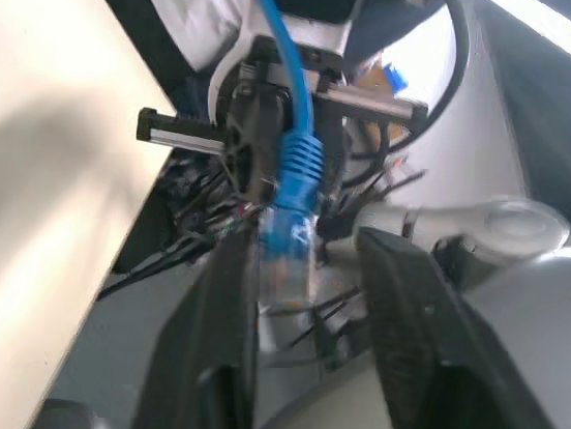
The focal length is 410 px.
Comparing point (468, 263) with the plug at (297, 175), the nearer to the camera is the plug at (297, 175).
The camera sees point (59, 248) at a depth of 28.5 centimeters.
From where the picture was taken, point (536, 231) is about 30.1 centimeters away.
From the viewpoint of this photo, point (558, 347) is 21.2 centimeters away.
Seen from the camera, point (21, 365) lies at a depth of 21.6 centimeters.
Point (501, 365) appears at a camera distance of 6.2 centimeters.
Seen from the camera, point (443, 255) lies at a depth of 31.8 centimeters.
